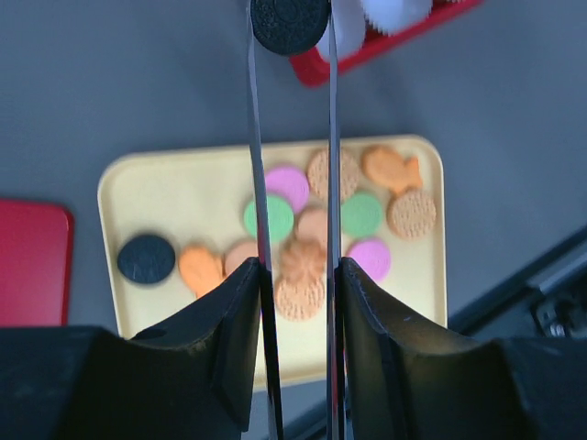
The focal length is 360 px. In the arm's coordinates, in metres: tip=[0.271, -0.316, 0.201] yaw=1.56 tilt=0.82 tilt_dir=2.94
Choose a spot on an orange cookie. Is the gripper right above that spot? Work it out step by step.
Orange cookie: pixel (200, 266)
Spot straight below the gripper: (262, 228)
Offset right in the image ≈ -0.055 m
Offset up in the image ≈ -0.030 m
Image right, in the arm's axes = (cos(yaw), sin(yaw)) = (cos(1.56), sin(1.56)) = (0.011, 1.000)
Image up, in the arm's axes = (-sin(yaw), cos(yaw)) = (-1.000, 0.011)
Move = offset right · image right + offset up · image up = -0.055 · (0.011, 1.000) + (-0.030) · (-1.000, 0.011) = (0.029, -0.055) m
Goal = tip + move = (0.271, -0.316) + (0.029, -0.055) = (0.300, -0.371) m
Distance to move = √(0.029² + (-0.055)²) = 0.062 m
Lined up (within 0.02 m)? 0.062 ≥ 0.02, so no
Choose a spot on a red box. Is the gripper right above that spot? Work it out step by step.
Red box: pixel (313, 71)
Spot straight below the gripper: (262, 228)
Offset right in the image ≈ 0.038 m
Offset up in the image ≈ 0.127 m
Image right, in the arm's axes = (cos(yaw), sin(yaw)) = (cos(1.56), sin(1.56)) = (0.011, 1.000)
Image up, in the arm's axes = (-sin(yaw), cos(yaw)) = (-1.000, 0.011)
Move = offset right · image right + offset up · image up = 0.038 · (0.011, 1.000) + 0.127 · (-1.000, 0.011) = (-0.127, 0.039) m
Goal = tip + move = (0.271, -0.316) + (-0.127, 0.039) = (0.144, -0.277) m
Distance to move = √((-0.127)² + 0.039²) = 0.133 m
Lined up (within 0.02 m)? 0.133 ≥ 0.02, so no
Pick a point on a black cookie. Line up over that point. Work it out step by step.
Black cookie: pixel (145, 260)
Spot straight below the gripper: (262, 228)
Offset right in the image ≈ -0.100 m
Offset up in the image ≈ -0.024 m
Image right, in the arm's axes = (cos(yaw), sin(yaw)) = (cos(1.56), sin(1.56)) = (0.011, 1.000)
Image up, in the arm's axes = (-sin(yaw), cos(yaw)) = (-1.000, 0.011)
Move = offset right · image right + offset up · image up = -0.100 · (0.011, 1.000) + (-0.024) · (-1.000, 0.011) = (0.023, -0.100) m
Goal = tip + move = (0.271, -0.316) + (0.023, -0.100) = (0.294, -0.416) m
Distance to move = √(0.023² + (-0.100)²) = 0.103 m
Lined up already (within 0.02 m)? 0.103 ≥ 0.02, so no
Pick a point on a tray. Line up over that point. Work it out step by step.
Tray: pixel (182, 196)
Spot straight below the gripper: (262, 228)
Offset right in the image ≈ -0.069 m
Offset up in the image ≈ 0.029 m
Image right, in the arm's axes = (cos(yaw), sin(yaw)) = (cos(1.56), sin(1.56)) = (0.011, 1.000)
Image up, in the arm's axes = (-sin(yaw), cos(yaw)) = (-1.000, 0.011)
Move = offset right · image right + offset up · image up = -0.069 · (0.011, 1.000) + 0.029 · (-1.000, 0.011) = (-0.030, -0.069) m
Goal = tip + move = (0.271, -0.316) + (-0.030, -0.069) = (0.241, -0.385) m
Distance to move = √((-0.030)² + (-0.069)²) = 0.075 m
Lined up already (within 0.02 m)? 0.075 ≥ 0.02, so no
